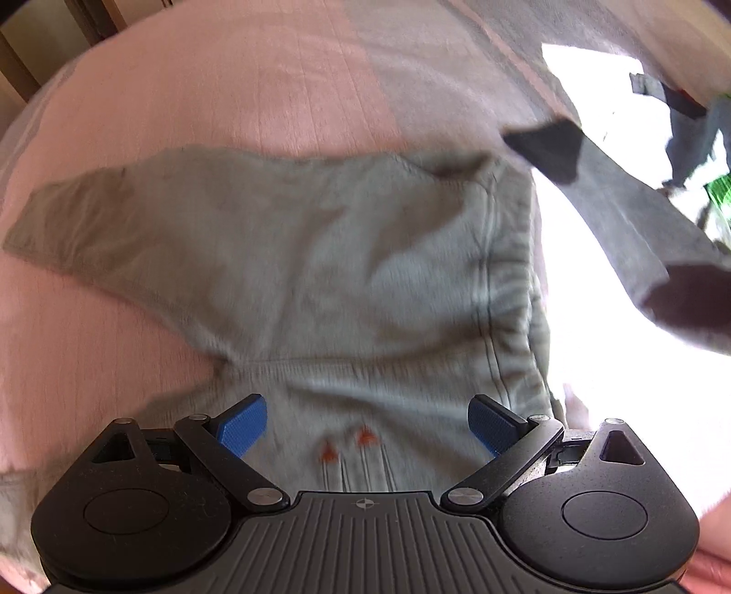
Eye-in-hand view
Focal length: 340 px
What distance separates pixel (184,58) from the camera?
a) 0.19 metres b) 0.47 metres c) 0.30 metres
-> b
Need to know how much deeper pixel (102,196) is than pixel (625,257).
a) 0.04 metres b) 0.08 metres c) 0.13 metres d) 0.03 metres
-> b
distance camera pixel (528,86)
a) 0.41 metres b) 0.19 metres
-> a
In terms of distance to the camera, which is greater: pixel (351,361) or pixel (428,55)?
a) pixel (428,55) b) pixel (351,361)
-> a
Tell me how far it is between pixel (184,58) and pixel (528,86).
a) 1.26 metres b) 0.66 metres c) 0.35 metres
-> b
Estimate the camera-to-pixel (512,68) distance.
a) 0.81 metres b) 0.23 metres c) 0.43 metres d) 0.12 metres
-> c
